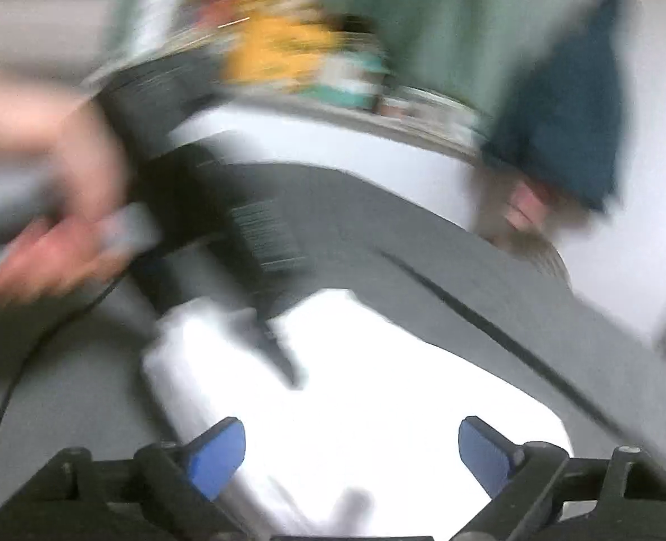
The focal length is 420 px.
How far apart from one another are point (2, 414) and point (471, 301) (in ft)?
1.559

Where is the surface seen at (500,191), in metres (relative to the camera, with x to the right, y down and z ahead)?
(0.704, -0.354, 1.668)

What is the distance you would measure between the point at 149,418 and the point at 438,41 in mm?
1609

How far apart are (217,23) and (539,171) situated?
3.851ft

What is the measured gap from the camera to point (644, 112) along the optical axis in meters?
1.348

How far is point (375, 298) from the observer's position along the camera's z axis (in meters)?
0.418

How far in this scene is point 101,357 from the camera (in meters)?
0.240

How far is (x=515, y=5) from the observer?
3.985 ft

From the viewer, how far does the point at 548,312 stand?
21.18 inches

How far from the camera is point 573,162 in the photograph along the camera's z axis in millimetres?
1278

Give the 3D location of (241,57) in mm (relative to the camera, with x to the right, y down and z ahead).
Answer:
(-265, -620, 1075)

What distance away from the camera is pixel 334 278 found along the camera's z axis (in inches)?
17.03

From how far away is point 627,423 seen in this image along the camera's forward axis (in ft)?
1.098

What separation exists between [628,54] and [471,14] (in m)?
0.759

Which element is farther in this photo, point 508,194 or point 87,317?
point 508,194

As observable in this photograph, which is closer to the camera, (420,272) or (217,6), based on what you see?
(420,272)

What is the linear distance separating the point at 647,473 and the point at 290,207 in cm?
57.4

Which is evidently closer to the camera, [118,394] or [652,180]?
[118,394]

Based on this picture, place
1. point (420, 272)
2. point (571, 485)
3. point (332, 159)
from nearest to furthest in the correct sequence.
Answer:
point (571, 485) < point (420, 272) < point (332, 159)

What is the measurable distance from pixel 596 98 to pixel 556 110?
0.173 metres

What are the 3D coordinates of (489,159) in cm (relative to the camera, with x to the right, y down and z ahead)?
(57.5, -43.0, 146.1)

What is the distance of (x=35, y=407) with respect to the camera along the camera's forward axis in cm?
18.8

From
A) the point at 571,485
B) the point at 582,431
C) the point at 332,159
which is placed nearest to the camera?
the point at 571,485
